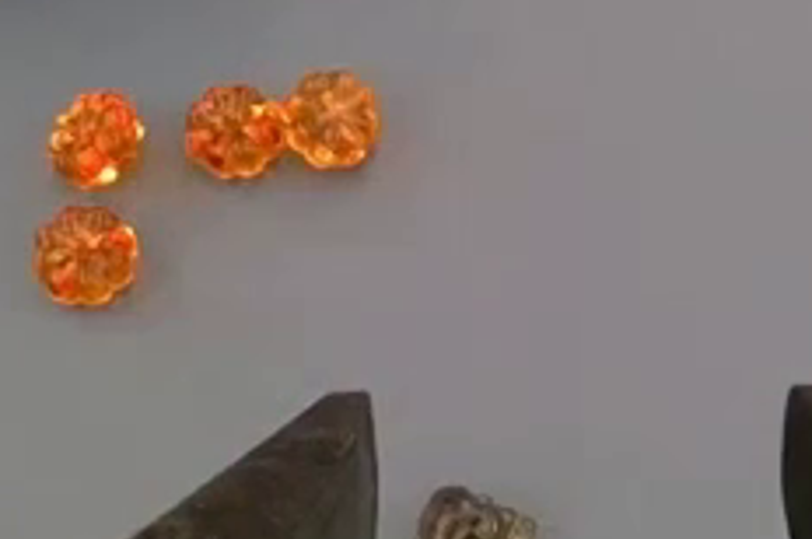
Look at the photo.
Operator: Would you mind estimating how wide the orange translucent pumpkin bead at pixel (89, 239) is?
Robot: 2.2cm, roughly.
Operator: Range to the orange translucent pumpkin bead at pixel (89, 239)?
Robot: Close to 25.4cm.
